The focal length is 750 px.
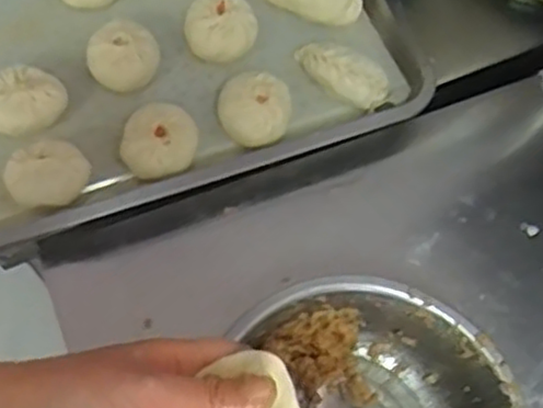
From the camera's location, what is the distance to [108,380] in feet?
1.121

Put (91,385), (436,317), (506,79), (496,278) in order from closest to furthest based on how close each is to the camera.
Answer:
(91,385) < (436,317) < (496,278) < (506,79)

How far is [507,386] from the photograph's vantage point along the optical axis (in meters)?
0.533

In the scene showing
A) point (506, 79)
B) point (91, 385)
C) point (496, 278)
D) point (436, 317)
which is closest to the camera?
point (91, 385)

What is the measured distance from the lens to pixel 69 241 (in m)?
0.642

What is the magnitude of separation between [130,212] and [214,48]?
16.5cm

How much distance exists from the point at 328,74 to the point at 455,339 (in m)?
0.255

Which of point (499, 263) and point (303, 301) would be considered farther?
point (499, 263)

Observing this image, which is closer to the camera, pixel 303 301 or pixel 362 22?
pixel 303 301

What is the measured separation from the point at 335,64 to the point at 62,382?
16.10 inches

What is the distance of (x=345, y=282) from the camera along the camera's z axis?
552 millimetres

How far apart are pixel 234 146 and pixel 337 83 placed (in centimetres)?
10.6

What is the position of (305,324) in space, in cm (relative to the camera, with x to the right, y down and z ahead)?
(2.7, 9.4, 58.8)

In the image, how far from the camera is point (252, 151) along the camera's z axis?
2.049ft

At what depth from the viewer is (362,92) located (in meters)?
0.663

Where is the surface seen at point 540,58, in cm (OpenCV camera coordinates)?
(25.5, -13.8, 72.1)

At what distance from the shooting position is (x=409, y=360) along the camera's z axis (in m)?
0.604

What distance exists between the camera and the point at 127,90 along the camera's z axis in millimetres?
668

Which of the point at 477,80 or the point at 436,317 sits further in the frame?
the point at 477,80

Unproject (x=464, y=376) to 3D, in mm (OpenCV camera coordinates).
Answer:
(147, 131, 575)

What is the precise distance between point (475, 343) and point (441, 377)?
0.065 meters

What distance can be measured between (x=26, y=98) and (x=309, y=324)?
1.002ft

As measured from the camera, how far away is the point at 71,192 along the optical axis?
2.005 feet
